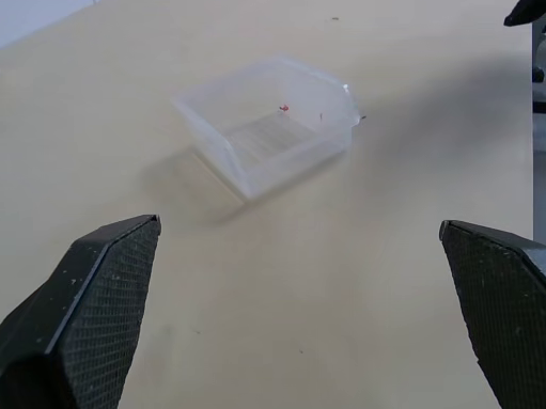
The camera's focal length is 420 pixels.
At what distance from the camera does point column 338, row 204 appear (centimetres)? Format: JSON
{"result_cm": 25.9}

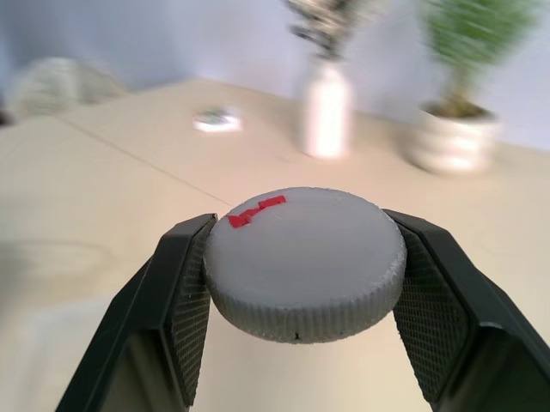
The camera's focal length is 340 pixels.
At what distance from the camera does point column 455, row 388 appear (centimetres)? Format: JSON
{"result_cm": 6.3}

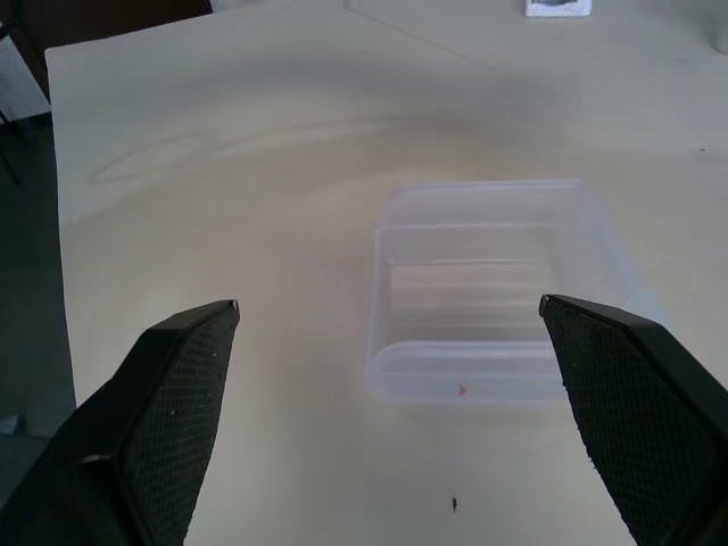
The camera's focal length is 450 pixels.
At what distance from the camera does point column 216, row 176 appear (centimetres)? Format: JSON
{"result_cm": 34.1}

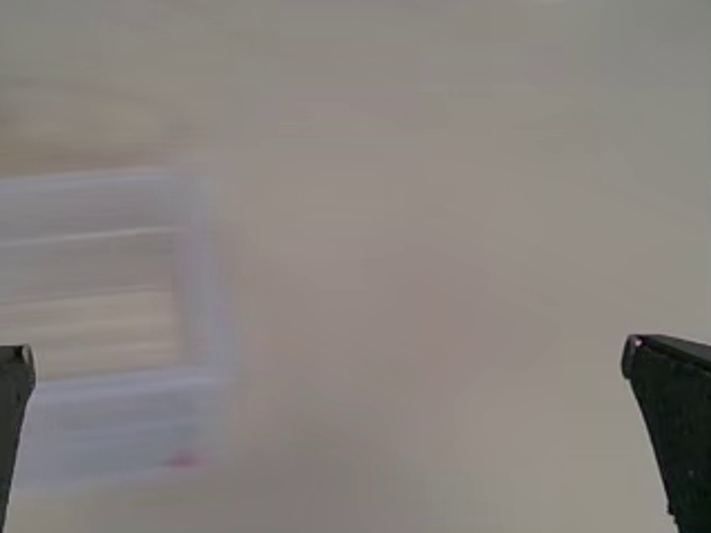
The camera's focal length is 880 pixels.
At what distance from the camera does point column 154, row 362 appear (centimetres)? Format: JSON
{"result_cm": 28.4}

